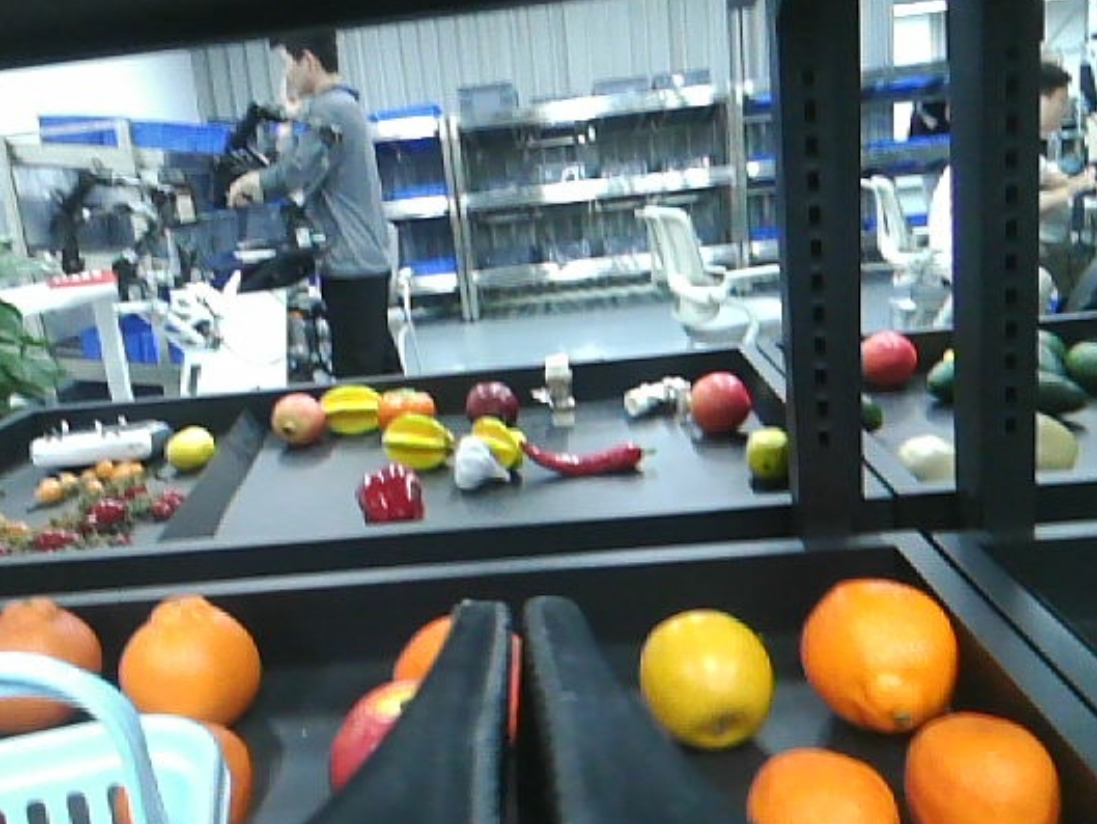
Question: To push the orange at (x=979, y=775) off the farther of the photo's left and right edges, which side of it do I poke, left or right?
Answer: right

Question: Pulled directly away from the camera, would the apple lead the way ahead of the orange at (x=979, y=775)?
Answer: yes

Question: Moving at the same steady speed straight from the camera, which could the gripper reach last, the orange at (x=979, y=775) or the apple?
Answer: the apple

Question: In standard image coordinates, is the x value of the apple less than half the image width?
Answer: no

